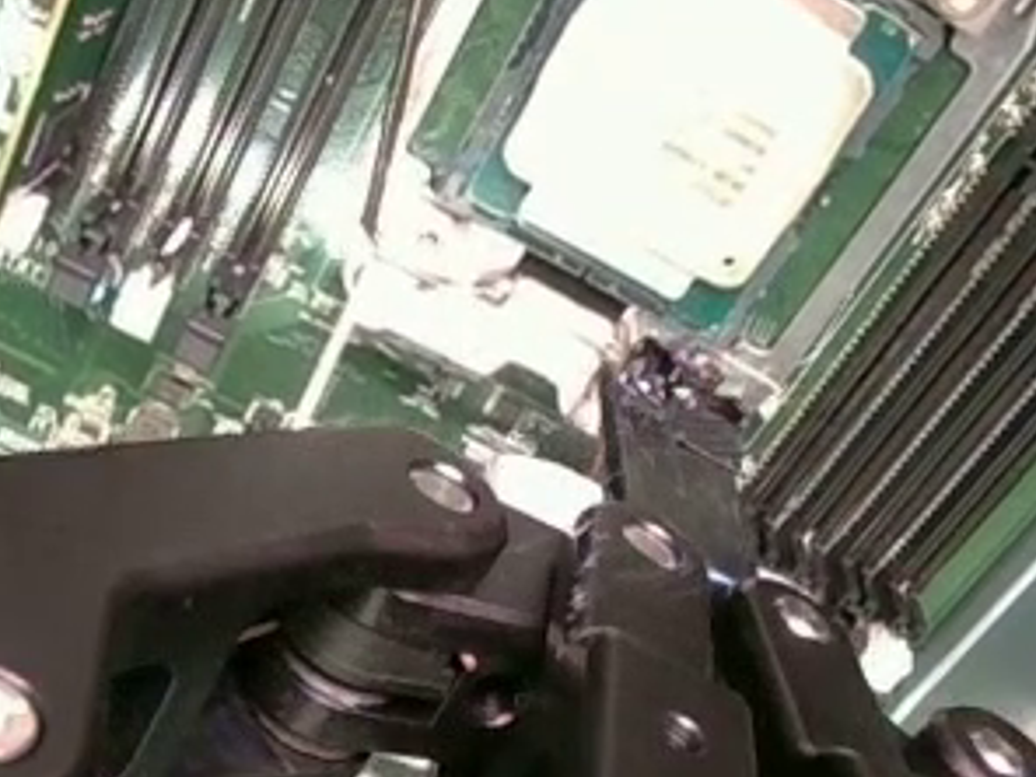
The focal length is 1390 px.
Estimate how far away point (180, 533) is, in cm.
9.2
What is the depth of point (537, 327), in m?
0.215
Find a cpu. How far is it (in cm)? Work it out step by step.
Position in the image: (708, 106)
Edge pixels: (560, 36), (813, 191)
Span in the image = sqrt((813 - 560)**2 + (191 - 36)**2) = 297 px
True span ~ 4.3 cm
Distance = focal length * true span / span in the image = 1390 * 4.3 / 297 = 20.1 cm
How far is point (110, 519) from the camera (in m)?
0.089
